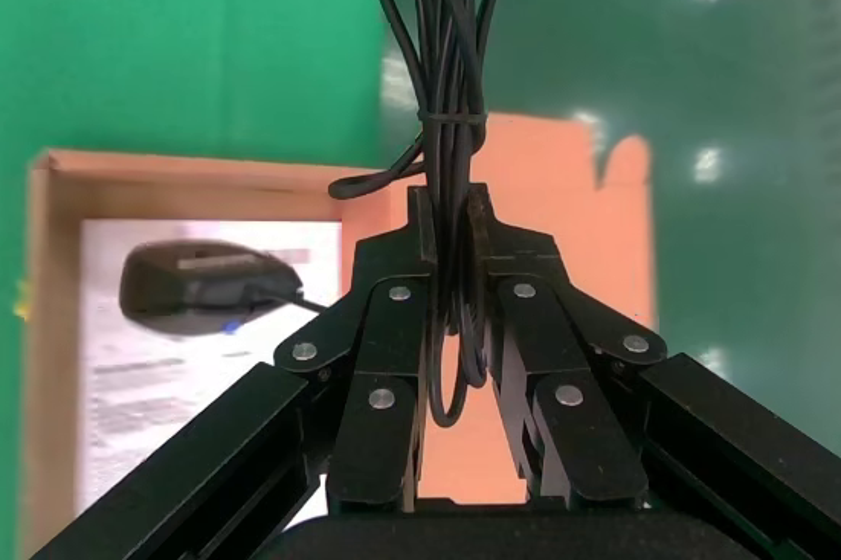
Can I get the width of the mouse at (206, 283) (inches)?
around 1.9 inches
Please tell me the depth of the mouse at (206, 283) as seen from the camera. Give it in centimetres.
around 34.6 centimetres
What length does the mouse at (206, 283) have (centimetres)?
around 9.6 centimetres
